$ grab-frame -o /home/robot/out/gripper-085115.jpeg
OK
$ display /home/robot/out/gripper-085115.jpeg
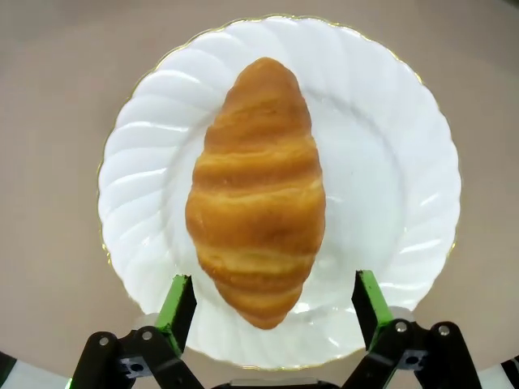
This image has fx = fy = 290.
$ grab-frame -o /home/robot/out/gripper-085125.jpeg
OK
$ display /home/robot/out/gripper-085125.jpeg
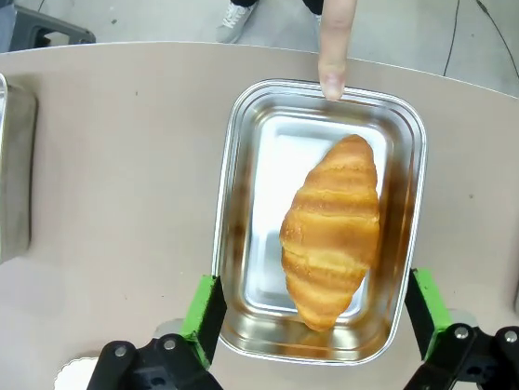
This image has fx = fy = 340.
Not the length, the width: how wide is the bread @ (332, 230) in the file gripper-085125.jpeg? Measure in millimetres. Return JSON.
{"estimate_mm": 68}

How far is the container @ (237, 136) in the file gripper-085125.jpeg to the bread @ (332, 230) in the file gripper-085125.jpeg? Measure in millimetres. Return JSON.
{"estimate_mm": 86}

